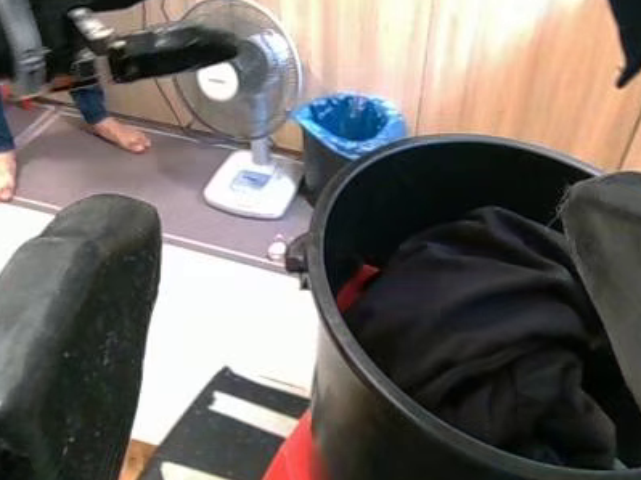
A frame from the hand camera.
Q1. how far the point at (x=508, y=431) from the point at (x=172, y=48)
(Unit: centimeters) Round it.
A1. 33

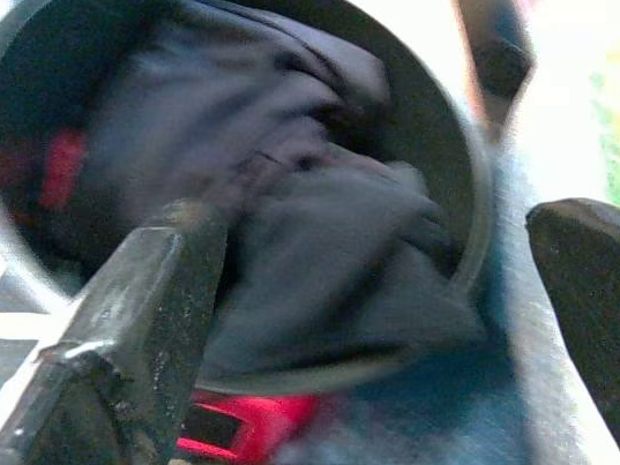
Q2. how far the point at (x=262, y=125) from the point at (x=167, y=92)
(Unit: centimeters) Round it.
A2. 7

